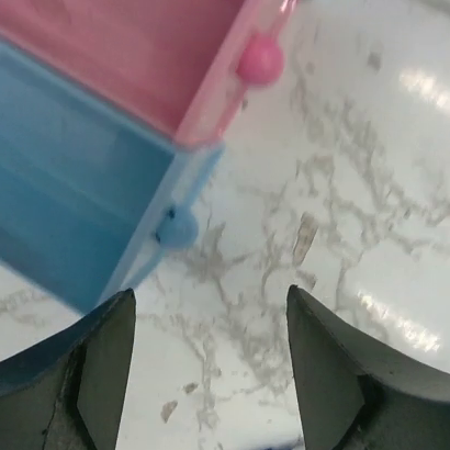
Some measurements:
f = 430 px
**Question:** How far does the hand need to go straight ahead to be even with the pink tray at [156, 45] (meters)? Use a full sentence.
**Answer:** The fingertips would come level with the pink tray after a forward move of 0.117m.

**Question:** Sideways, where's the pink tray compared to the fingertips (meters)? Use a full sentence.
**Answer:** The side offset from the fingertips to the pink tray works out to 0.025m to the left.

